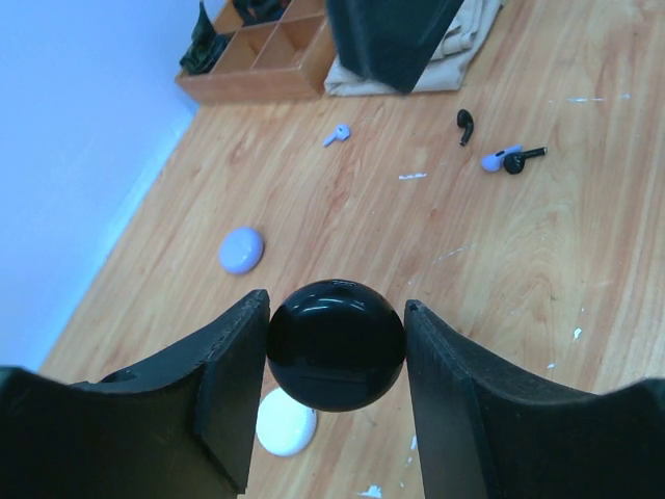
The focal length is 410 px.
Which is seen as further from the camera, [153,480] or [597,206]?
[597,206]

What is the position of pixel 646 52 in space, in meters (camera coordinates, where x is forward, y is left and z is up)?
(0.311, -0.239, 0.155)

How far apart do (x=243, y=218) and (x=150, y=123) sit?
28.1cm

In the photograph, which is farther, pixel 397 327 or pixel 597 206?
pixel 597 206

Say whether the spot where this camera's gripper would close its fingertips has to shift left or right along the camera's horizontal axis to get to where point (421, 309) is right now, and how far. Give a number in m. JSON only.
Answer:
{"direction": "right", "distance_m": 0.027}

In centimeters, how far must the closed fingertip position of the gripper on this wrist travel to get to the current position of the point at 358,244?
21.6

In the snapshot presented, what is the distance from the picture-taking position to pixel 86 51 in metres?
0.526

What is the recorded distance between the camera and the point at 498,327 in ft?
0.899

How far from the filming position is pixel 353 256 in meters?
0.360

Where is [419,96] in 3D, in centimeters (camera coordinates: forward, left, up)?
(41.0, -8.2, 15.9)

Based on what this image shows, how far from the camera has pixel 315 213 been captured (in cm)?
40.7

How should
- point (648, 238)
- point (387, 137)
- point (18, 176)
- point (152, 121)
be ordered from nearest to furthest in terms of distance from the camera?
point (648, 238) → point (387, 137) → point (18, 176) → point (152, 121)

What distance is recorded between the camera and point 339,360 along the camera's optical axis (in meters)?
0.134

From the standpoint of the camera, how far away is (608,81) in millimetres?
316

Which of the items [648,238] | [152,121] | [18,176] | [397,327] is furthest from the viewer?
[152,121]

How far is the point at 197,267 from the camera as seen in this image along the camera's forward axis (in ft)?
1.505

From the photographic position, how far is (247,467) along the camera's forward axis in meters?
0.116

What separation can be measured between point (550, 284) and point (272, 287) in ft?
0.780

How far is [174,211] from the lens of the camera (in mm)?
536

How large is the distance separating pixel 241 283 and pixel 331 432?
180 mm

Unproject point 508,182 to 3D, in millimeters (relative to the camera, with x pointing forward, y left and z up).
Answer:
(318, -134, 56)

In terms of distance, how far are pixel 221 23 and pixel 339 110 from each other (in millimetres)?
311

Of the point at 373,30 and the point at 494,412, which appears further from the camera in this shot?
the point at 373,30

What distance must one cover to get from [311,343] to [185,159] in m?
0.521

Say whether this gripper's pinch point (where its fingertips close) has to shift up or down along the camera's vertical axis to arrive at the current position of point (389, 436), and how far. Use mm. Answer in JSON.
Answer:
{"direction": "down", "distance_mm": 107}

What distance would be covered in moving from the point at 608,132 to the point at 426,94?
17.2 centimetres

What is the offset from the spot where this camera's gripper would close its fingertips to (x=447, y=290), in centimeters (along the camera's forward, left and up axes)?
(15.4, -8.2, -0.9)
